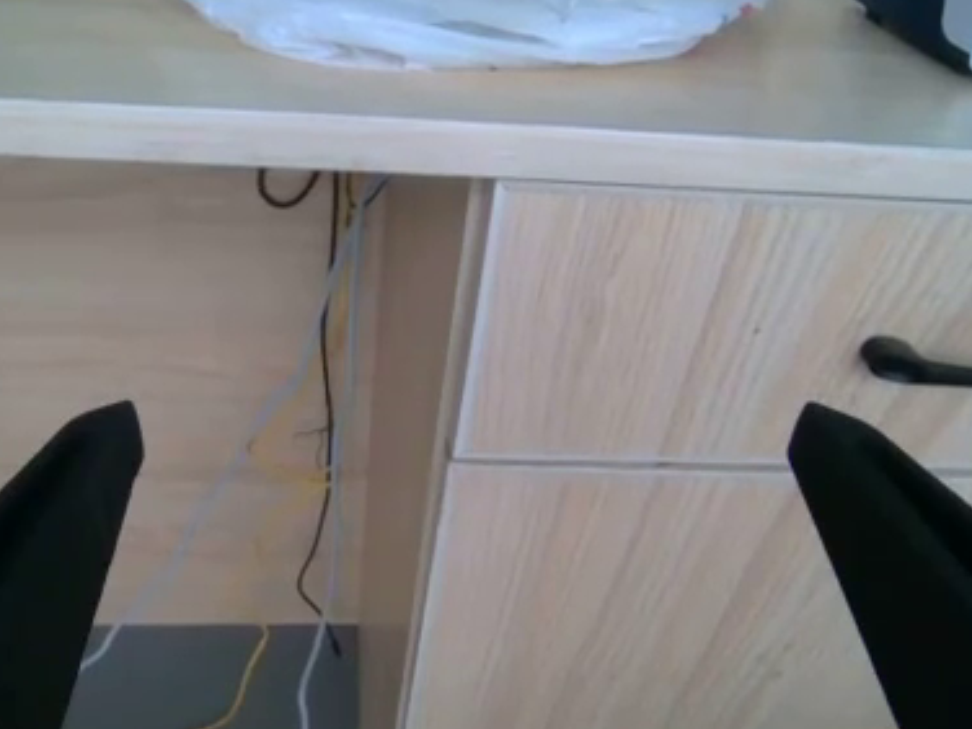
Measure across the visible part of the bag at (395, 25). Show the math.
Real size ≈ 19.2 cm
Edges: (215, 25), (725, 25)
Size in pixels = 725 − 215 = 510 px
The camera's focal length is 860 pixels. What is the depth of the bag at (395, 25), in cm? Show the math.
Depth = focal length × real size ÷ size in pixels = 860 × 19.2 ÷ 510 = 32.4 cm
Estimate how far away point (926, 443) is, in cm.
37.9
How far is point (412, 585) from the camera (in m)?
0.465
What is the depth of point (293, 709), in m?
1.158
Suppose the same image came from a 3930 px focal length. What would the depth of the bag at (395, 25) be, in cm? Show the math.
Depth = focal length × real size ÷ size in pixels = 3930 × 19.2 ÷ 510 = 148.0 cm
